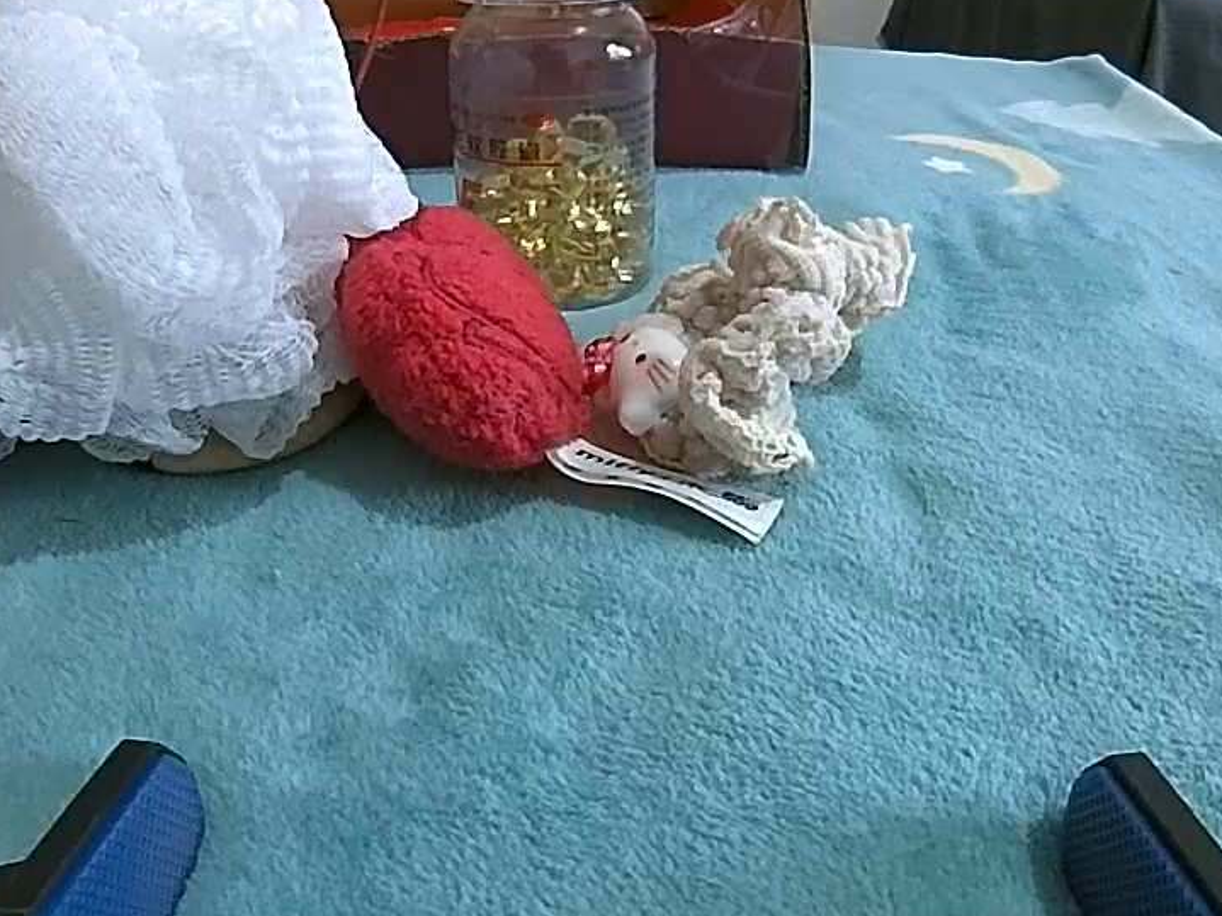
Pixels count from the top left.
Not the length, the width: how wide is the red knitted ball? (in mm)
30 mm

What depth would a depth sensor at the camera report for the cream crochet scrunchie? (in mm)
154 mm

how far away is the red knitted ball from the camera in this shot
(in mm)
147 mm

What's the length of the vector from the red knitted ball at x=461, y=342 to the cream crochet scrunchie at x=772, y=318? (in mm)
46 mm

